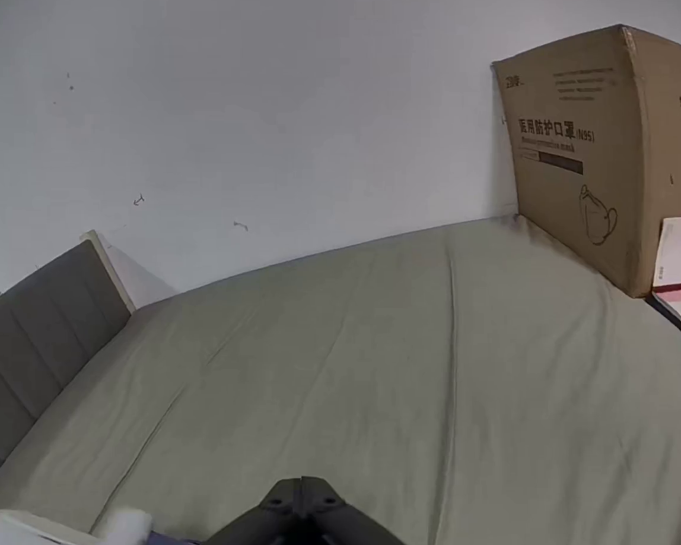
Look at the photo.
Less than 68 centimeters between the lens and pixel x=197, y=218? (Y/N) N.
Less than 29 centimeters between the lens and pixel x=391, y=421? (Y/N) N.
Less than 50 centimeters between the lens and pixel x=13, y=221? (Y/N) N.
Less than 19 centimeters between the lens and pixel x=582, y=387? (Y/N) N.
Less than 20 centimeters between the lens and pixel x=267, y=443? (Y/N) N.
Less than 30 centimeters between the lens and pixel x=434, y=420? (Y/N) N.
